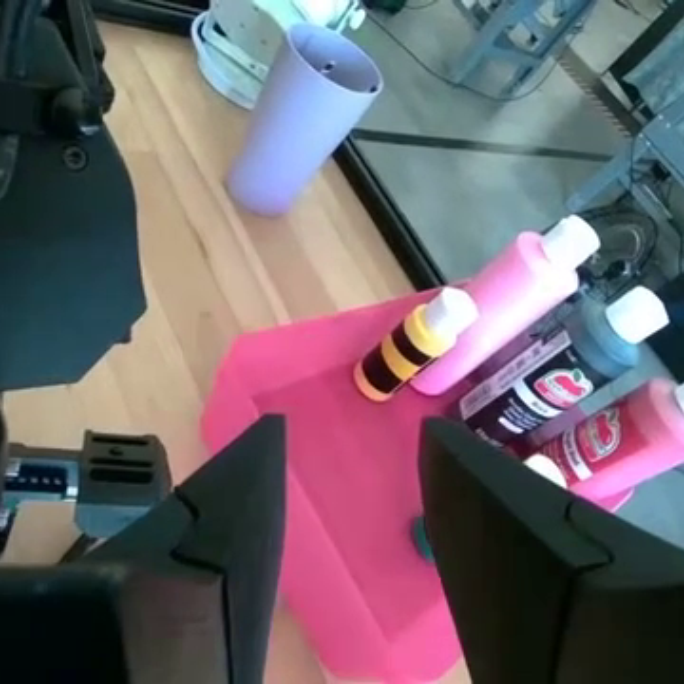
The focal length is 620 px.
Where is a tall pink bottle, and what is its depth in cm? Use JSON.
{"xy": [525, 282], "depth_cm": 38.3}
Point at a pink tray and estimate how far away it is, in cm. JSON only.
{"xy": [373, 620], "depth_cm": 27.0}
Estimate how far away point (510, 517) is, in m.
0.070
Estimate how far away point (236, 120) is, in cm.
55.9
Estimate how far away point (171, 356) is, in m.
0.381
